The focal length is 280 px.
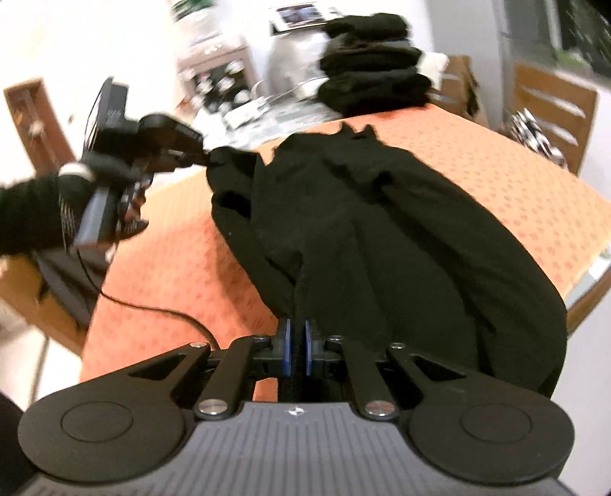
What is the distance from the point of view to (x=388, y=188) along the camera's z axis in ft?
1.04

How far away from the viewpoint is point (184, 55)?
2.551ft

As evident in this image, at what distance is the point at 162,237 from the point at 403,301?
1.250ft

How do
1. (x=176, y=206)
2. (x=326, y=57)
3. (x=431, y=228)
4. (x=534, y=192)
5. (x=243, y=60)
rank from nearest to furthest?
(x=431, y=228), (x=534, y=192), (x=176, y=206), (x=326, y=57), (x=243, y=60)

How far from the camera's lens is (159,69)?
935mm

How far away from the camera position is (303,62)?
0.79 metres

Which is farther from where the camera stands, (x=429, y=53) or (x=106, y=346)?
(x=429, y=53)

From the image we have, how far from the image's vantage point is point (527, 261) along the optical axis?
0.626 ft

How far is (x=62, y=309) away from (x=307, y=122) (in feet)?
2.52

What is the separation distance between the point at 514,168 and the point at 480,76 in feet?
3.72

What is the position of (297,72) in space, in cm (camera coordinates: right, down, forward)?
(0.0, -65.0, 84.7)

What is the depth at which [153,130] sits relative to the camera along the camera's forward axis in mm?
244

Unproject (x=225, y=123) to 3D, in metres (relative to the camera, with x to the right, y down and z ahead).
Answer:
(-0.243, -0.452, 0.860)

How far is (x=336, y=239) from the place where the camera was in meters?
0.29

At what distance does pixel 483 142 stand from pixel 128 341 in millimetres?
659

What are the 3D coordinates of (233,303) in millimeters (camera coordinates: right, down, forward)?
(-66, 46, 284)

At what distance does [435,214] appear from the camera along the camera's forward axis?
263 mm

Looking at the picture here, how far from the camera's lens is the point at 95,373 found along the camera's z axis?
9.65 inches

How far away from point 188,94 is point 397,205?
3.111 feet

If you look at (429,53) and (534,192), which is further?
(429,53)

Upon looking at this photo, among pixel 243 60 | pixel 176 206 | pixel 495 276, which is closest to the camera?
pixel 495 276

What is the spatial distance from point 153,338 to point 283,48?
1.02 m

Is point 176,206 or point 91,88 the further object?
point 91,88
